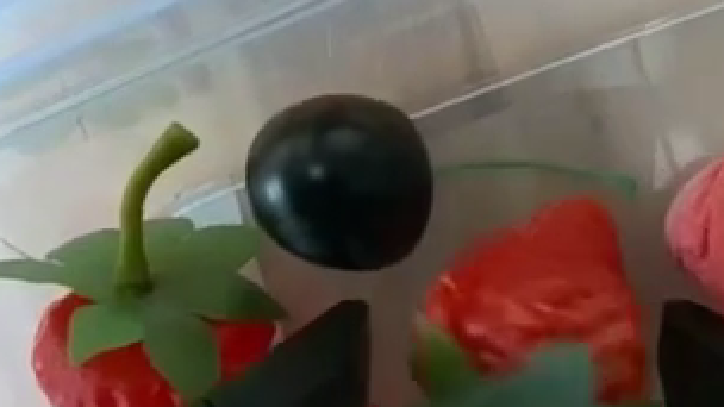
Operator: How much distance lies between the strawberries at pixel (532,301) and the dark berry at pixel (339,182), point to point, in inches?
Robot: 1.1 in
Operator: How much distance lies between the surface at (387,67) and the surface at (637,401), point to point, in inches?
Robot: 2.5 in
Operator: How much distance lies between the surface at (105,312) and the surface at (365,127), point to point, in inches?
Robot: 1.6 in
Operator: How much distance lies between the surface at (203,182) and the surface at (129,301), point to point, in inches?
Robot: 1.3 in
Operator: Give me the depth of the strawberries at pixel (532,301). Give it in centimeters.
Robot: 9.7 cm
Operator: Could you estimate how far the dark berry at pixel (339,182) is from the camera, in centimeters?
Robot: 9.9 cm
